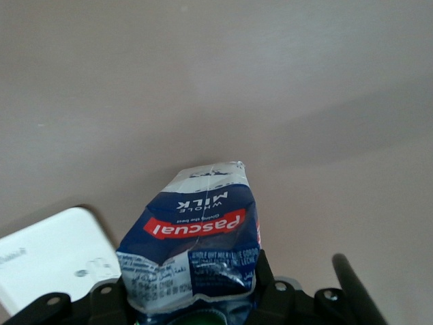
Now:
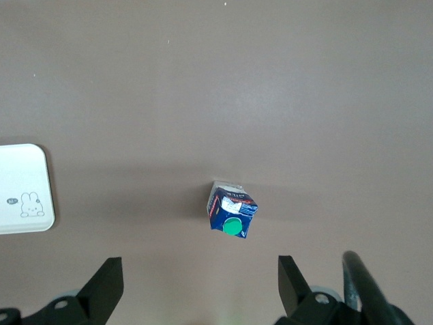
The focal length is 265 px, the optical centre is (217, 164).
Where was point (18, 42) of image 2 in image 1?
[8, 92]
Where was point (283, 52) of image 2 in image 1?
out of view
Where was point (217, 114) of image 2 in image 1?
[286, 88]
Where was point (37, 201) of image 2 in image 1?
[105, 265]
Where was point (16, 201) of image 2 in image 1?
[84, 272]
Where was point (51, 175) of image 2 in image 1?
[109, 234]
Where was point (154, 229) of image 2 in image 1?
hidden
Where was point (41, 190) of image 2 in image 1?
[105, 253]
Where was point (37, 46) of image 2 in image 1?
[29, 89]
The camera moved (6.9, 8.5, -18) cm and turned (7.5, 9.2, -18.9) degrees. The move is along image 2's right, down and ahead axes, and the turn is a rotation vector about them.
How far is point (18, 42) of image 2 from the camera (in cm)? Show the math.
In image 1: (8, 92)
Lens distortion: small
Without the rotation = (8, 92) rotated by (-7.5, -9.2, 18.9) degrees = (-24, 44)
Shift in x = -24 - 18 = -42 px
Pixels from centre = -24 - 217 = -241 px
Depth = (focal length * move right - pixels from centre * move ahead) / shift = (265 * 6.9 - (-241) * (-18)) / (-42) = (1828.5 - 4338) / (-42) = -2509.5 / (-42) = 59.8 cm
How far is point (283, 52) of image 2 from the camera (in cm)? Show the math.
In image 1: out of view, so can't triangulate
Depth by eye ~ 61.7 cm
